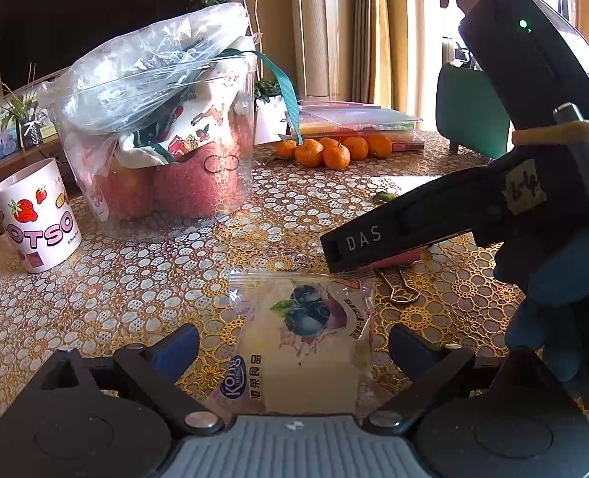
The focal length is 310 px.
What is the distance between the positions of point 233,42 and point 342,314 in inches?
10.93

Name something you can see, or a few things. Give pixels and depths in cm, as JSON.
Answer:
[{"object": "counter", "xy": [130, 299], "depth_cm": 20.1}]

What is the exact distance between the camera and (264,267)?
22.5 centimetres

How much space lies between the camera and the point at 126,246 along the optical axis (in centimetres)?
26.0

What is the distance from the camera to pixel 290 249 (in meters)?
0.241

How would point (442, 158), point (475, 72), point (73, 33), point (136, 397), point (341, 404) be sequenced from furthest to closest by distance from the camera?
point (73, 33), point (442, 158), point (475, 72), point (341, 404), point (136, 397)

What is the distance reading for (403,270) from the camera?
211mm

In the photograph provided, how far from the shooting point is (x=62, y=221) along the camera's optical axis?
0.242 m

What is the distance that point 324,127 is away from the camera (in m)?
0.400

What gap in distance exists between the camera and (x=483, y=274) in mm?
200

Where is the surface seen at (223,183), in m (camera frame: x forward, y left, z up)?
(0.285, 0.066, 0.052)

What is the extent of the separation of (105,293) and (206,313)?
0.297 ft

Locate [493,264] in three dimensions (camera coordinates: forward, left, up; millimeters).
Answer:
(208, -154, -19)

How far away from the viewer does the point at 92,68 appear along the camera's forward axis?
19.8 cm

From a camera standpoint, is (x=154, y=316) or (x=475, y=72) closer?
(x=154, y=316)

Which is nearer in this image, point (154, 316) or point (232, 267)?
point (154, 316)

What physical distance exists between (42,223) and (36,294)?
0.212ft

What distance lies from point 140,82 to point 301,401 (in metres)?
0.266
